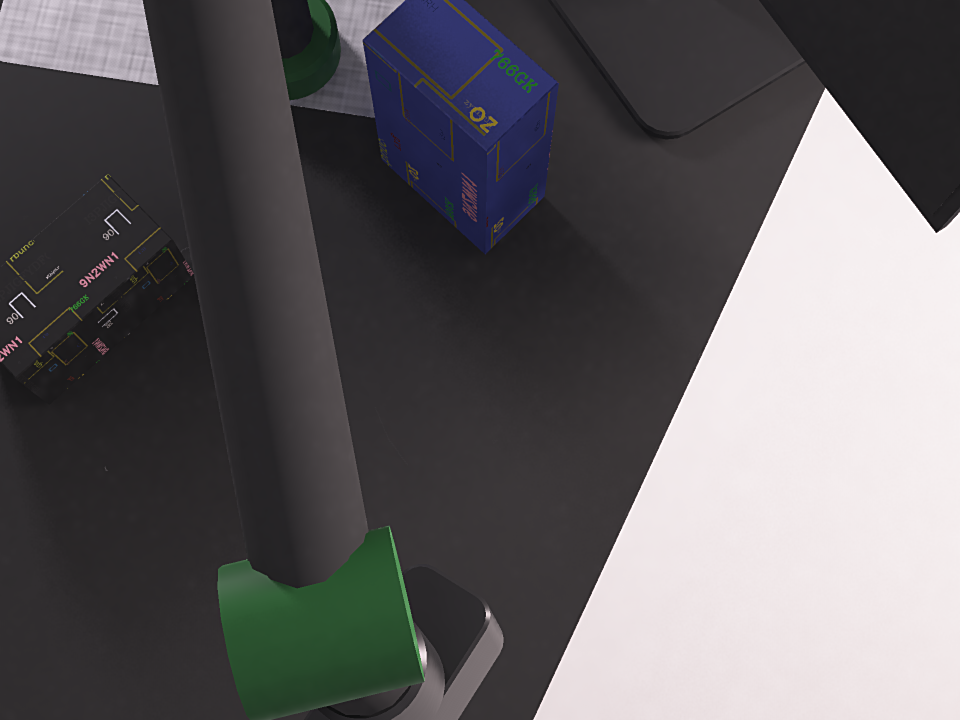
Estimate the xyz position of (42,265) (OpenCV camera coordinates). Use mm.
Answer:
(-269, -58, 883)

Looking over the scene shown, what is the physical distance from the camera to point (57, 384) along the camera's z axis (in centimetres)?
91.9

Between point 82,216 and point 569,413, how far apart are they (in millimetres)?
331

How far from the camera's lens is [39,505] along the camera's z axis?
91.8 cm

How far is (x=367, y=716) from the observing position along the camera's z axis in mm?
569

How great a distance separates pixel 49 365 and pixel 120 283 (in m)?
0.07

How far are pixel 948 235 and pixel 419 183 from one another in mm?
1178

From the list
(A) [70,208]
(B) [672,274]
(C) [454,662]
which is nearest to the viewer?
(C) [454,662]

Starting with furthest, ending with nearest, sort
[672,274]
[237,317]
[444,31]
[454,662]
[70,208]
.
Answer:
[672,274], [70,208], [444,31], [454,662], [237,317]

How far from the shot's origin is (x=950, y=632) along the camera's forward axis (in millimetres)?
1788

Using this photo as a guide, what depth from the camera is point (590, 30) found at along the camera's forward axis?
39.05 inches

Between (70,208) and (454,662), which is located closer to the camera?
(454,662)

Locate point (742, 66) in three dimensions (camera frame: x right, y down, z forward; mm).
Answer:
(180, -201, 985)

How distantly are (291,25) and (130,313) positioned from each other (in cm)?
21.2

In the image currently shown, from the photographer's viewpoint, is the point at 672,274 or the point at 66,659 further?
the point at 672,274

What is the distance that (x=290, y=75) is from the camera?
95.6 cm

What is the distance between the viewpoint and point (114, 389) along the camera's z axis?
937 millimetres

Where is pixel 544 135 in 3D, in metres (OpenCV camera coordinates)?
(0.039, -0.134, 0.859)

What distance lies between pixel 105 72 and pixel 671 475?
1.04 metres

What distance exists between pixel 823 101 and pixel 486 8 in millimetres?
1074

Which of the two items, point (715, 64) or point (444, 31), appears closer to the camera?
point (444, 31)

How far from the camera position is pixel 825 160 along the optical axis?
6.387 ft

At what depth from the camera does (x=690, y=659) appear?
70.03 inches
